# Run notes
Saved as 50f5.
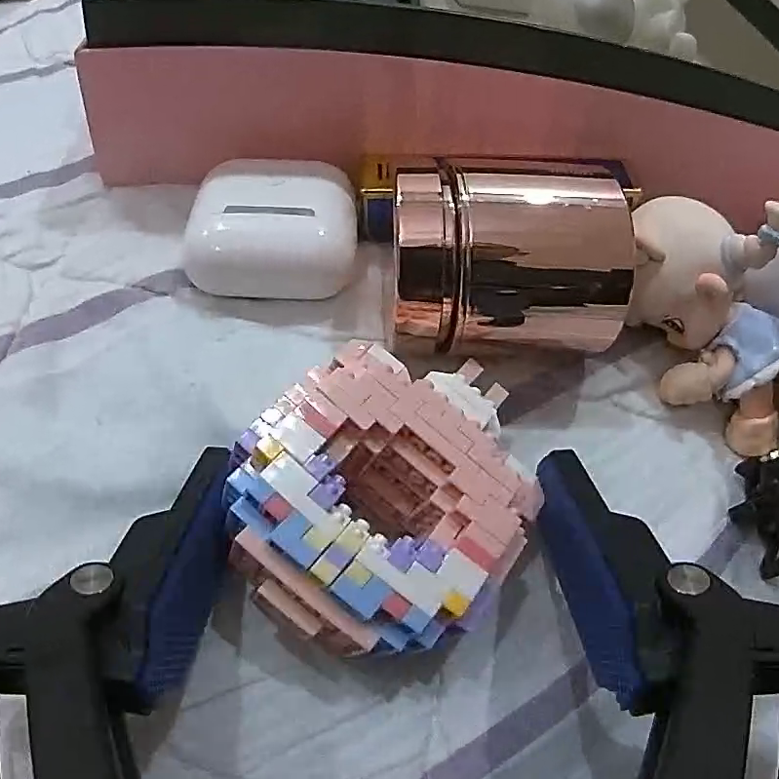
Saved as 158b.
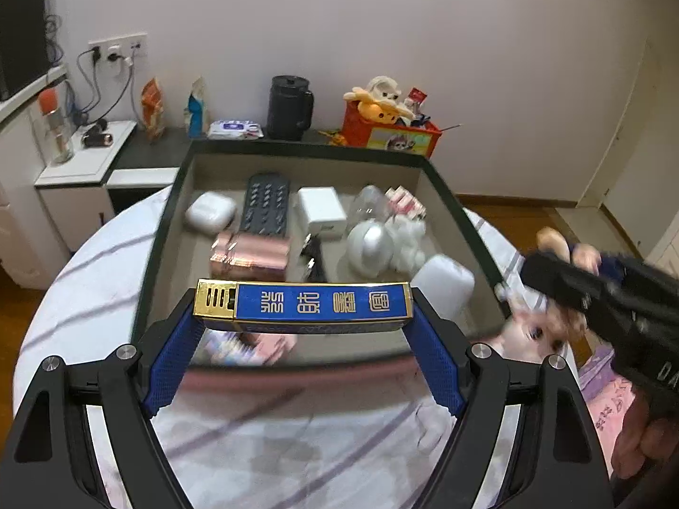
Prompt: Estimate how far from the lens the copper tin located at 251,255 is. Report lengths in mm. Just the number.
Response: 190

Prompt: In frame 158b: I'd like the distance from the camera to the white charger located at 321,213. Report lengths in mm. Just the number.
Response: 279

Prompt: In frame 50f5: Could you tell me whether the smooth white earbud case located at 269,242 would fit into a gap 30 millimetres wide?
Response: No.

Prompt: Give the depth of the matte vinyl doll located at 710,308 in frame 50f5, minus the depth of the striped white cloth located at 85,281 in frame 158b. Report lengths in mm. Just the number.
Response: -72

